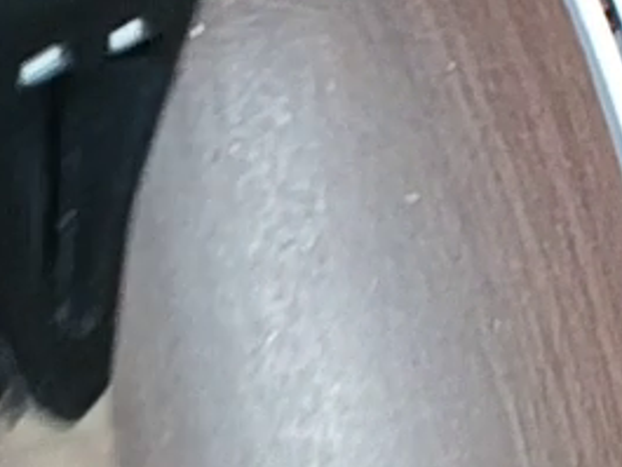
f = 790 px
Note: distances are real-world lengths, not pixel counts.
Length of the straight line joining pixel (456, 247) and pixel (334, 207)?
roughly 3.2 centimetres
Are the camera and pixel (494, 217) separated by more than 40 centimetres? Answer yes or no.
no
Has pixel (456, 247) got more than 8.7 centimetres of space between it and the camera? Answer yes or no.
yes
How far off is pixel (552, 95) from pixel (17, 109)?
roughly 17.0 centimetres
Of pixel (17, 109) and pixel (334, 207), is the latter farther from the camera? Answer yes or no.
yes
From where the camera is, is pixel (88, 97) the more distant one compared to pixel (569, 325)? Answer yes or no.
no
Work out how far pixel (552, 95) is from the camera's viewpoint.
roughly 21.7 centimetres
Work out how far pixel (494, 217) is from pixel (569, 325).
roughly 3.4 centimetres
